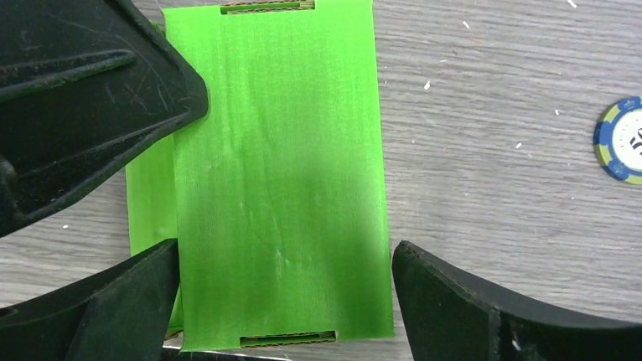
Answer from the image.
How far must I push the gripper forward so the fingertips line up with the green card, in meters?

0.009m

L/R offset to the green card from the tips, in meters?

0.008m left

